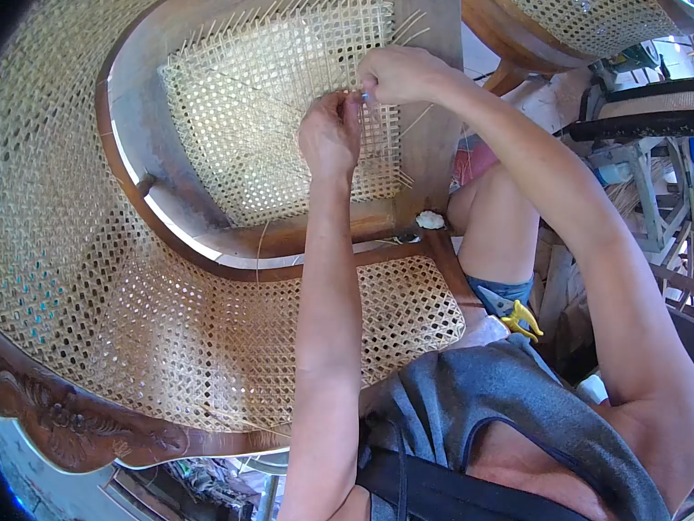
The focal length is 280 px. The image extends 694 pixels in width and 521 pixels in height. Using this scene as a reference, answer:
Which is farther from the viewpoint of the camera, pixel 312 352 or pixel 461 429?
pixel 312 352

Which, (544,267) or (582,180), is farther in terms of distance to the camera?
(544,267)

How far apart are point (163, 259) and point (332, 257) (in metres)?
0.289

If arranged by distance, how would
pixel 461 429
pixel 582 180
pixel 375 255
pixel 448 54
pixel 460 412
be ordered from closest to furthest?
1. pixel 582 180
2. pixel 461 429
3. pixel 460 412
4. pixel 448 54
5. pixel 375 255

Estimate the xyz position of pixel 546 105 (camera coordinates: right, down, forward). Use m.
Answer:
(0.751, -0.607, 0.751)

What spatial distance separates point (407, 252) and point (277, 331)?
27.2cm

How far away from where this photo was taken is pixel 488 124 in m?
0.226

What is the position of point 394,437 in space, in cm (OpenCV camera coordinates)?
(4.6, 18.9, 25.4)

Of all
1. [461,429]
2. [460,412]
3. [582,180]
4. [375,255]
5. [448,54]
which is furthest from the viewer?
[375,255]

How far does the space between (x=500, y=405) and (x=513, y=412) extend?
0.019m

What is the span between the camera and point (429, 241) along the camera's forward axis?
51.7 cm

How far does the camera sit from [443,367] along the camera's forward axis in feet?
1.064

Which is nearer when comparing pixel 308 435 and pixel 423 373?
pixel 308 435

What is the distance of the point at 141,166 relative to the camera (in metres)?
0.362

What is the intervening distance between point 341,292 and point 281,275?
249mm

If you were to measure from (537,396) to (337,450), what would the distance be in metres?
0.190

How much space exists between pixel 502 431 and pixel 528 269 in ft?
0.999

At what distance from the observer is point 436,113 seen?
37.0cm

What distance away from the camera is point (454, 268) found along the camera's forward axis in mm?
474

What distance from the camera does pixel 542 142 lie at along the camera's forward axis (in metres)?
0.200

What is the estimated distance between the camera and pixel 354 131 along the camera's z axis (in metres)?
0.316

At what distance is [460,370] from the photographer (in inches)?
12.04

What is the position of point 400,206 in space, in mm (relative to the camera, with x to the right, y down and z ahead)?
(100, -103, 517)
